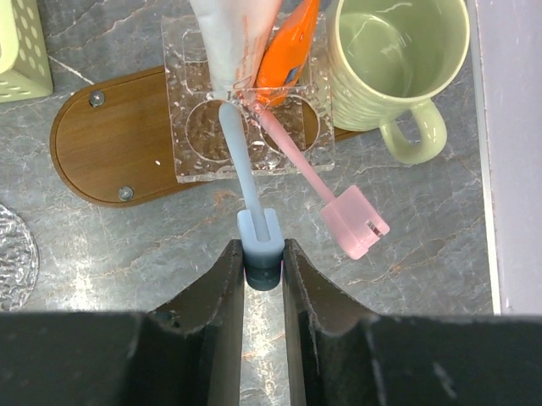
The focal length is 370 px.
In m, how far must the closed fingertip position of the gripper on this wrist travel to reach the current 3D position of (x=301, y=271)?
0.047

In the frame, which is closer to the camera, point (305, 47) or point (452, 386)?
point (452, 386)

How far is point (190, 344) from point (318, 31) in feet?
0.730

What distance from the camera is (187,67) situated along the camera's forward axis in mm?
218

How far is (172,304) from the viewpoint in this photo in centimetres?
8.3

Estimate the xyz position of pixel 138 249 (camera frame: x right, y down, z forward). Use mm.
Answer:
(-116, 41, 319)

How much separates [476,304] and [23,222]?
0.430 metres

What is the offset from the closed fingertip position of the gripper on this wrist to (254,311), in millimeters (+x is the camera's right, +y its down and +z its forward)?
(-13, 83, 187)

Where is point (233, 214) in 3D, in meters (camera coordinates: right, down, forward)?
(-0.034, 0.010, 0.331)

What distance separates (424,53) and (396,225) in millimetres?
155

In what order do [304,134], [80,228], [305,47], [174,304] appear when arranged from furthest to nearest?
[80,228], [304,134], [305,47], [174,304]

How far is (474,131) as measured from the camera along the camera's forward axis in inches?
14.24

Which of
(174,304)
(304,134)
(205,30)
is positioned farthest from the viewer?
(304,134)

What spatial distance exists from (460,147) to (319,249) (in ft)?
0.565

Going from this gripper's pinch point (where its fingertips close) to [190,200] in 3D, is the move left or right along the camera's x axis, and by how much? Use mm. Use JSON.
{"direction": "left", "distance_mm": 68}

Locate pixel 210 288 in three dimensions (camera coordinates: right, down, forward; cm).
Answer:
(-1.5, 2.1, 9.2)

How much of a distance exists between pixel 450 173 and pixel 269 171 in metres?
0.218

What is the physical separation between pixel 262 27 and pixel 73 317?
17.0cm

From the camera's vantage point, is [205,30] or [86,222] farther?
[86,222]

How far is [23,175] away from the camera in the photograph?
30.5 centimetres

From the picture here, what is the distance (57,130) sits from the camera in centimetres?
28.2

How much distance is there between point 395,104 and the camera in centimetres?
23.4

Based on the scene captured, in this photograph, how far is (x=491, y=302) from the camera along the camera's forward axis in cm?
37.0

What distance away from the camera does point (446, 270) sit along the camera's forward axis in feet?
1.187

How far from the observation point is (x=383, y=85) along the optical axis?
12.56 inches

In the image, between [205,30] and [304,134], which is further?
[304,134]

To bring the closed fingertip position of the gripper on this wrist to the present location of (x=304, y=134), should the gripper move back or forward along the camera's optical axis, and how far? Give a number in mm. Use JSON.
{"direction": "forward", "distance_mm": 81}
